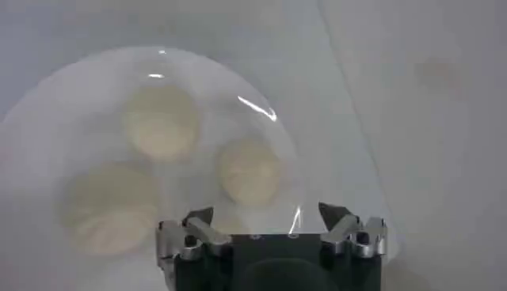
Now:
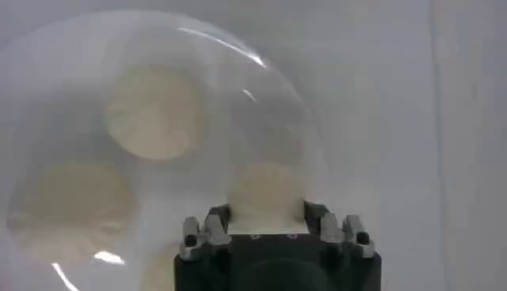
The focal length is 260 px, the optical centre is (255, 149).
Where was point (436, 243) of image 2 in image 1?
[377, 187]
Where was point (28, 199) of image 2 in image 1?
[71, 210]
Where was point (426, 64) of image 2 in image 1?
[334, 65]
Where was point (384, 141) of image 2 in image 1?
[323, 121]
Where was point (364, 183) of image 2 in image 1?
[319, 153]
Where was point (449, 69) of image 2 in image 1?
[349, 66]
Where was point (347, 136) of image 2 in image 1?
[298, 121]
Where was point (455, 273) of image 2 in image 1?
[395, 206]
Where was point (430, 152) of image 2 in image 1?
[354, 124]
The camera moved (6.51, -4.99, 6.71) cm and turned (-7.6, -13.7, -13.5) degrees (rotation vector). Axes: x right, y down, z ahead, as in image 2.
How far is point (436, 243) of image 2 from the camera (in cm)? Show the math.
In image 1: (377, 187)
Lens distortion: small
Corrected for the turn = (377, 187) rotated by (7.6, 13.7, 13.5) degrees = (450, 194)
Disparity in y = 194 - 243 = -49 px
Pixels from centre = 194 - 149 = 45 px
Depth = (focal length * move down - pixels from centre * move ahead) / disparity = (260 * (-4.99) - 45 * 6.71) / (-49) = (-1297.4 - 301.95) / (-49) = -1599.35 / (-49) = 32.6 cm
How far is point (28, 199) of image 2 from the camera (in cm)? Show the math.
In image 1: (71, 210)
Lens distortion: small
Corrected for the turn = (71, 210) rotated by (7.6, 13.7, 13.5) degrees = (149, 138)
Disparity in x = 149 - 28 = 121 px
Pixels from centre = 149 - 255 = -106 px
Depth = (focal length * move right - pixels from centre * move ahead) / disparity = (260 * 6.51 - (-106) * 6.71) / 121 = (1692.6 - (-711.26)) / 121 = 2403.86 / 121 = 19.9 cm
